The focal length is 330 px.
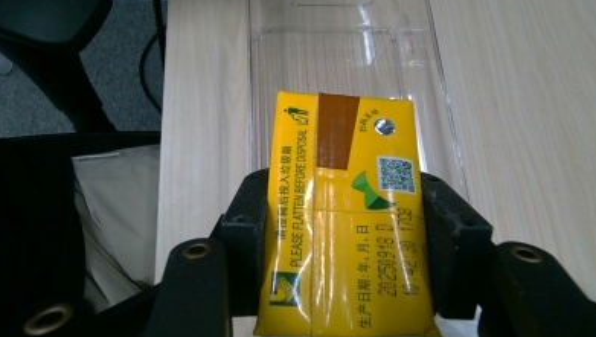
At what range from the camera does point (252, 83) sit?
13.31 inches

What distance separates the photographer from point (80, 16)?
11.84 inches

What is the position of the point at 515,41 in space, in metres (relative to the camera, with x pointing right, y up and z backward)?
(0.254, 0.147, -0.376)

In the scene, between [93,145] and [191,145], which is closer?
[191,145]

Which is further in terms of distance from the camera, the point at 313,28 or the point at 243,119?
the point at 313,28

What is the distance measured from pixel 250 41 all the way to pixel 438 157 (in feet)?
0.75

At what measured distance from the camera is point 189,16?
1.163 ft

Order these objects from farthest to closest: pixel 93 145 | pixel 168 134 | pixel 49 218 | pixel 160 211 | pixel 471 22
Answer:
pixel 93 145 → pixel 471 22 → pixel 49 218 → pixel 168 134 → pixel 160 211

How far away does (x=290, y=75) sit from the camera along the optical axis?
1.126 ft

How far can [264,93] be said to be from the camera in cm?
33.5

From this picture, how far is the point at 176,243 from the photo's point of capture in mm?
288

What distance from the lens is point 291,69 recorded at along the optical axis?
345mm

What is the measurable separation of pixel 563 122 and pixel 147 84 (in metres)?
1.04

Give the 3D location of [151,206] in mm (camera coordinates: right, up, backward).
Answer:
(-166, -43, -380)

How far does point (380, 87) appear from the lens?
1.135ft

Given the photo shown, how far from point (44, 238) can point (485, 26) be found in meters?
0.53

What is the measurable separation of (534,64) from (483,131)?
114mm
